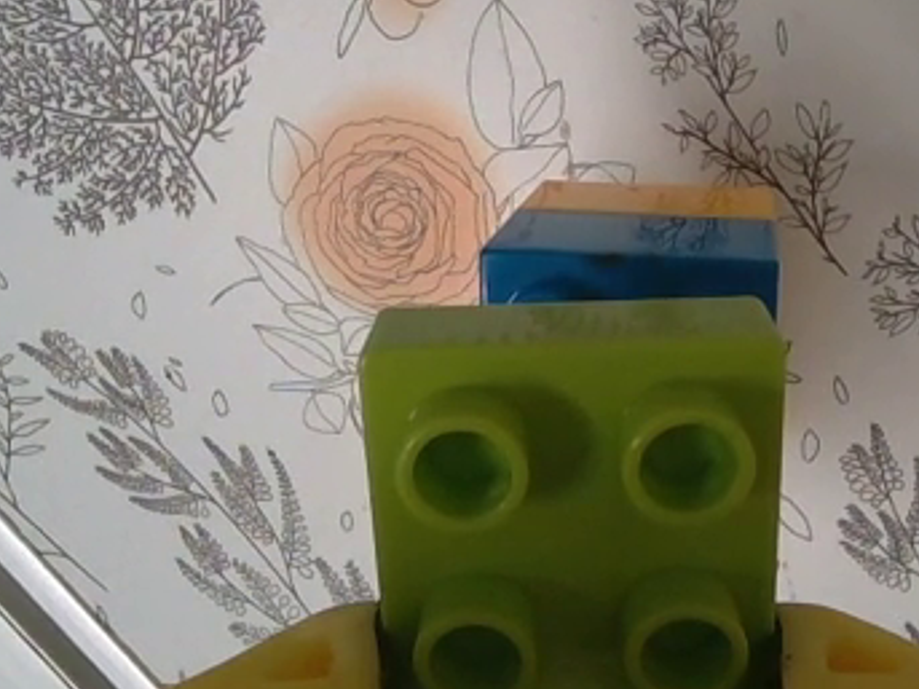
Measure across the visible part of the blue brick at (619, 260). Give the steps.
Actual span ≈ 3.1 cm
Opposite edges: (483, 254), (777, 267)
Span in pixels = √((777 − 483)² + (267 − 254)²) = 294 px
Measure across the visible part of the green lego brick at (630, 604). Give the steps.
Actual span ≈ 3.1 cm
Opposite edges: (381, 604), (772, 604)
Span in pixels = 772 − 381 = 391 px
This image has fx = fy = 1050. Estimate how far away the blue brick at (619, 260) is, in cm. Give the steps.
Distance from the camera = focal length × actual span / span in pixels = 1050 × 3.1 / 294 = 11.1 cm
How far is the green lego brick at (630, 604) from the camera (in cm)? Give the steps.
Distance from the camera = focal length × actual span / span in pixels = 1050 × 3.1 / 391 = 8.3 cm
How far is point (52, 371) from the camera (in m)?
0.212
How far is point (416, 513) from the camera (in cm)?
7.7
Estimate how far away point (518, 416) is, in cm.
7.9
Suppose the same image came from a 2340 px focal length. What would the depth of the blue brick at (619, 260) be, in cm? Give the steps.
Distance from the camera = focal length × actual span / span in pixels = 2340 × 3.1 / 294 = 24.7 cm
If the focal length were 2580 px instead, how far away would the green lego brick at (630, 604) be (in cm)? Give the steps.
Distance from the camera = focal length × actual span / span in pixels = 2580 × 3.1 / 391 = 20.5 cm
